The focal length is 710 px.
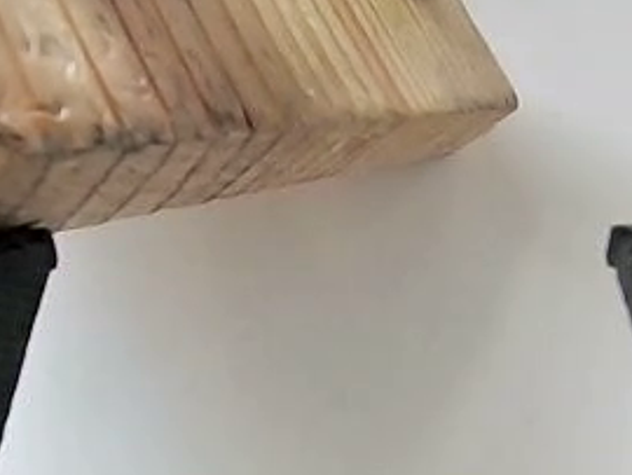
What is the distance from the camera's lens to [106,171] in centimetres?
8.5

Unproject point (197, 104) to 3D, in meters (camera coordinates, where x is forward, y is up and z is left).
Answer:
(0.088, 0.016, 0.014)

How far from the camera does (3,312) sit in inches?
3.24

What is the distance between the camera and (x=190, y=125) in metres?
0.086

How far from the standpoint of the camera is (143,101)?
84 mm

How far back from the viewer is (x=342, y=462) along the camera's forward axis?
0.484ft

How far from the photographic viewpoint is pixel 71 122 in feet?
0.256

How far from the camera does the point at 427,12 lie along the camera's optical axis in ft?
0.488

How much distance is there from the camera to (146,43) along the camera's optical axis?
8.7 centimetres

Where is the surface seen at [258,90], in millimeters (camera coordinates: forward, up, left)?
(98, 20, 8)

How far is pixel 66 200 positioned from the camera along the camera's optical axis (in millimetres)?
87
